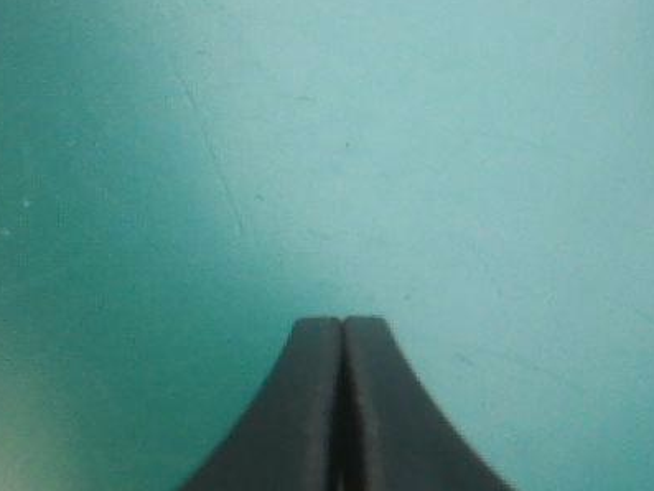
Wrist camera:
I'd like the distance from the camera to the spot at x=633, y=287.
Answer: Estimated at 31.9 cm.
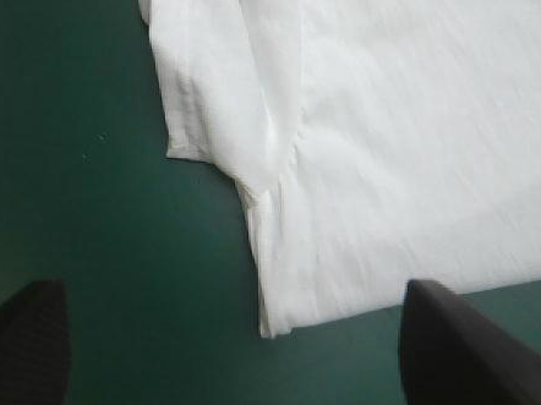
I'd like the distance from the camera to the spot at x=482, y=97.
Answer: Estimated at 34.1 cm.
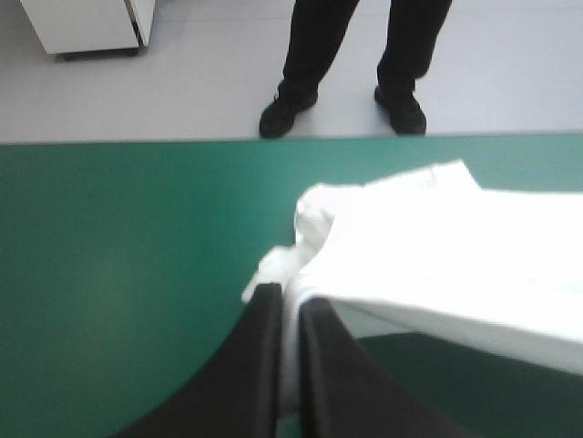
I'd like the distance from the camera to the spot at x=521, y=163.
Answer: Estimated at 41.5 cm.
